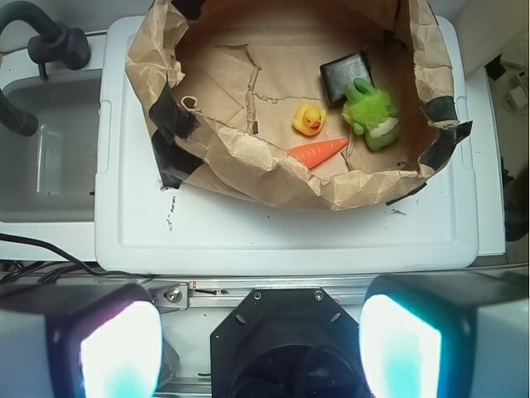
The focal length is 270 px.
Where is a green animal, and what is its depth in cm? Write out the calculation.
Position in the image: (370, 112)
Endpoints: (348, 83), (394, 141)
Apparent size = √((394 − 348)² + (141 − 83)²) = 74 px
Physical size ≈ 7.5 cm
Depth = focal length × physical size / apparent size = 270 × 7.5 / 74 = 27.4 cm
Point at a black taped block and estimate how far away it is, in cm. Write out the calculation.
Position in the image: (337, 72)
Endpoints: (324, 86), (368, 72)
Apparent size = √((368 − 324)² + (86 − 72)²) = 46 px
Physical size ≈ 4.6 cm
Depth = focal length × physical size / apparent size = 270 × 4.6 / 46 = 27.0 cm
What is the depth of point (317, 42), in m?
0.298
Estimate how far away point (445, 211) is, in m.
0.287
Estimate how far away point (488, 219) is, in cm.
28.4
